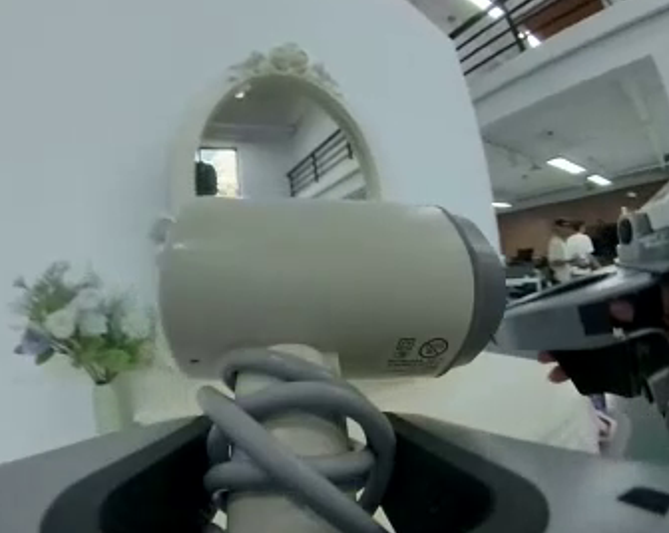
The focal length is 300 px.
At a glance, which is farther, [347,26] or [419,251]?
[347,26]

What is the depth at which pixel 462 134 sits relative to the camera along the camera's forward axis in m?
1.096

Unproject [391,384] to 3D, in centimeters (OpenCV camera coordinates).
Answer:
(13.4, 27.2, 66.7)

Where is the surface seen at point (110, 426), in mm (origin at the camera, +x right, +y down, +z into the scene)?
(-346, 256, 363)

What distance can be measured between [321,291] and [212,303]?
36mm

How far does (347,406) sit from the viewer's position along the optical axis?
0.273 feet

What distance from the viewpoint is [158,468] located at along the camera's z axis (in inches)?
2.39

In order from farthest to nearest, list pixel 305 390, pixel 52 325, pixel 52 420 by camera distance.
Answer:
pixel 52 420, pixel 52 325, pixel 305 390

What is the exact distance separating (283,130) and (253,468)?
72.3 cm

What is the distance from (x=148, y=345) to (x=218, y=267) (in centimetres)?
42.0

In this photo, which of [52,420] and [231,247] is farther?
[52,420]

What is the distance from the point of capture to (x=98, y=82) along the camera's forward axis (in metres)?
0.438

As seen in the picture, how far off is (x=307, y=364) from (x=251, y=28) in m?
0.854

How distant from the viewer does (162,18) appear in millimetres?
508

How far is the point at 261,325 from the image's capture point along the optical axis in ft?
0.312

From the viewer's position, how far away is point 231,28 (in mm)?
598

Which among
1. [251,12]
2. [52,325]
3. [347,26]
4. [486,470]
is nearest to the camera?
[486,470]

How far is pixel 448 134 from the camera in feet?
3.395

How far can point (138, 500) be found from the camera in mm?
52

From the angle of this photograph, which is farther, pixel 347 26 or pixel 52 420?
pixel 347 26

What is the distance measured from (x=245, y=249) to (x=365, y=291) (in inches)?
1.65

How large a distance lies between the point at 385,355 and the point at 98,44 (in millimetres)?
788

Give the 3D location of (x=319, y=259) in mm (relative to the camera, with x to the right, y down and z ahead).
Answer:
(-5, -2, 98)
